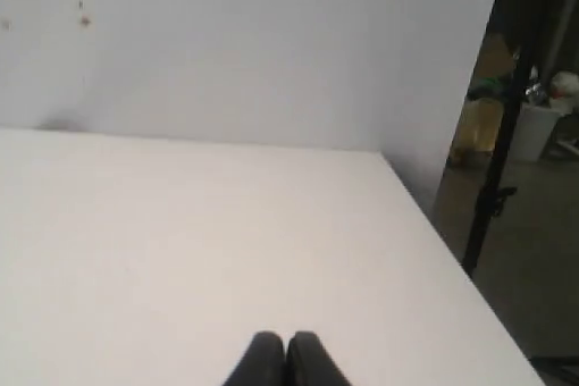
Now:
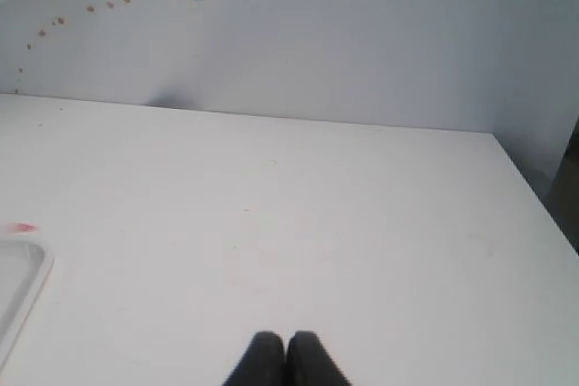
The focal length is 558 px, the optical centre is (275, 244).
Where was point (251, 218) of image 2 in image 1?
[143, 243]
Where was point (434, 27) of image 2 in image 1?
[318, 53]
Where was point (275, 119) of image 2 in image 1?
[170, 142]
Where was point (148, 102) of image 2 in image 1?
[33, 126]
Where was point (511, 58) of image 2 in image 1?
[391, 82]
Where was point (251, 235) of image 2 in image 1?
[143, 260]
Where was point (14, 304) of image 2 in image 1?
out of view
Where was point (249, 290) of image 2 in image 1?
[139, 317]
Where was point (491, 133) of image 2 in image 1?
[379, 152]
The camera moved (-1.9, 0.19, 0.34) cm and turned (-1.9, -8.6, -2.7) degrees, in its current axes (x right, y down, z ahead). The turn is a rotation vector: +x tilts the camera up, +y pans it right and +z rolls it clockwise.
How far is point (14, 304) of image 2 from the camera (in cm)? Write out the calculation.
In image 1: out of view, so can't triangulate
Depth by eye ≈ 38.9 cm
